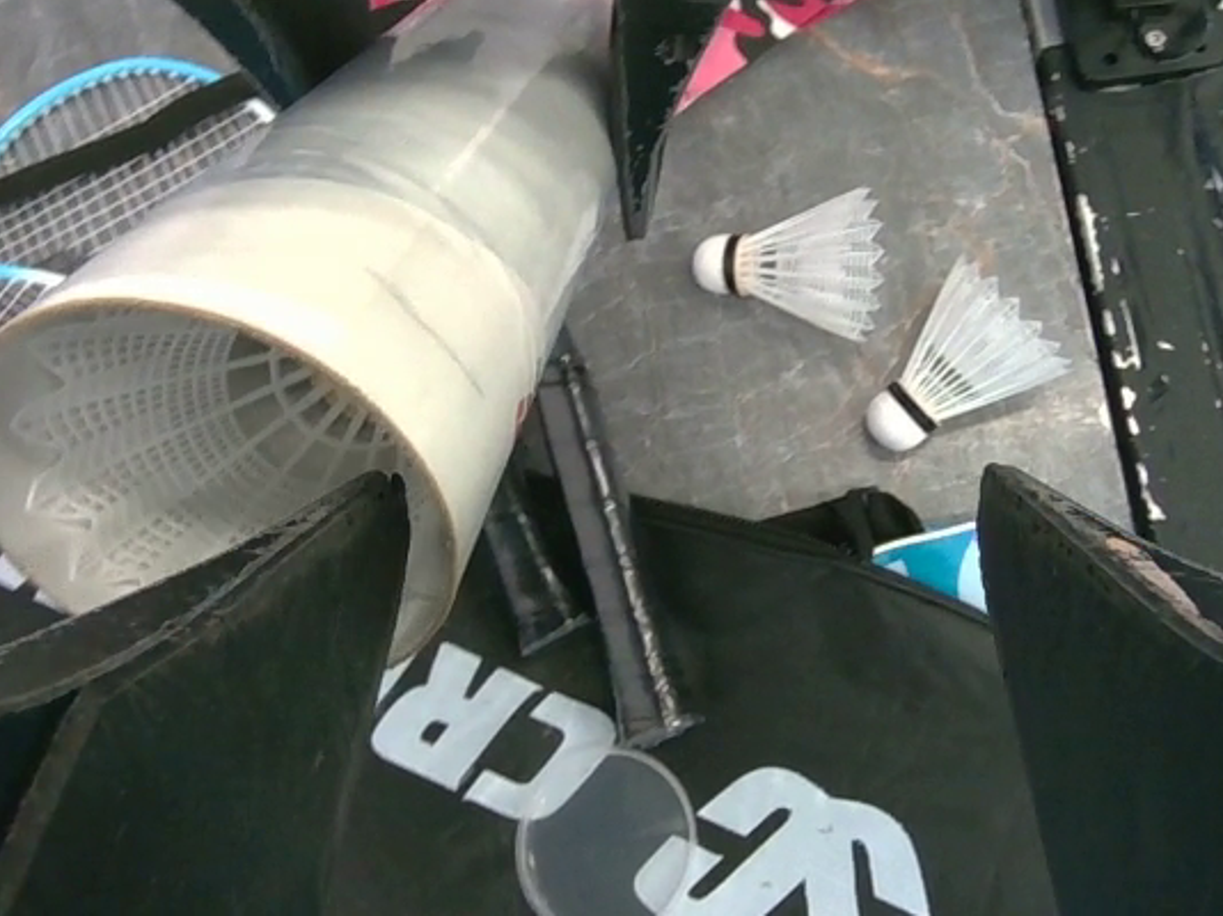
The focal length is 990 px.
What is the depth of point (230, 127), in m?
0.495
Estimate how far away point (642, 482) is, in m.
0.432
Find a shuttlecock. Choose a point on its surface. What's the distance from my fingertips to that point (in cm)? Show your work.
Where the fingertips would meet: pixel (689, 493), depth ~ 14.9 cm
Shuttlecock: pixel (981, 360), depth ~ 38.7 cm
Ahead = object depth - fingertip depth = 38.7 - 14.9 = 23.8 cm
Right of the fingertips ~ 11.1 cm
Down from the fingertips ~ -2.2 cm
Total distance = sqrt(ahead**2 + right**2 + down**2) = sqrt(23.8**2 + 11.1**2 + (-2.2)**2) = 26.4 cm
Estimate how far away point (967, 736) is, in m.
0.356
